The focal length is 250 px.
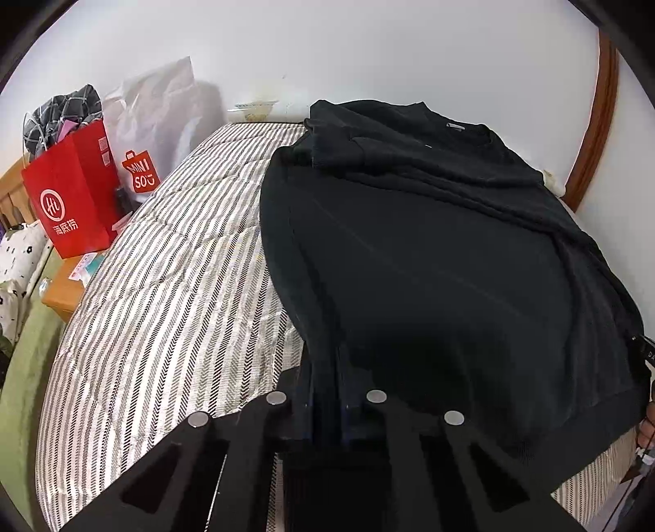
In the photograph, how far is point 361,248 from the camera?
172 millimetres

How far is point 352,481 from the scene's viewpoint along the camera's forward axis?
8.4 centimetres

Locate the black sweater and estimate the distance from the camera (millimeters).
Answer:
(430, 254), 176 millimeters

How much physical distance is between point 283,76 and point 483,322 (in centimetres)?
50.6

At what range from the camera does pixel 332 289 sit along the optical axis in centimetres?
14.9

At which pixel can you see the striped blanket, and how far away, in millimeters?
[172, 287], 147 millimeters

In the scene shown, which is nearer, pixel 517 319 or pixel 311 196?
pixel 517 319

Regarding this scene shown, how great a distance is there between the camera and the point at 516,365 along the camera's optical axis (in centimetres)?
12.1

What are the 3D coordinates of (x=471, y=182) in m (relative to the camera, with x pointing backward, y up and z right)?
(-0.249, 0.121, 0.181)

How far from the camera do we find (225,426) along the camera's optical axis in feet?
0.215

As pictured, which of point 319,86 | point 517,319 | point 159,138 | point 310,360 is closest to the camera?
point 310,360

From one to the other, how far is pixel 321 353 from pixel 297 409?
1.39 inches

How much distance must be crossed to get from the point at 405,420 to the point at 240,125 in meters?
0.499

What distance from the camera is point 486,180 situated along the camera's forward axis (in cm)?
25.6

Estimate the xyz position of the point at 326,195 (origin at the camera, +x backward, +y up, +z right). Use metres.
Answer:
(-0.210, 0.075, 0.003)

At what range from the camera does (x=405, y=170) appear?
236mm

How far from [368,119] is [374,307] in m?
0.339

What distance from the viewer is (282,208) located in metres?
0.181

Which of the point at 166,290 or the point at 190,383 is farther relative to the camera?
the point at 166,290
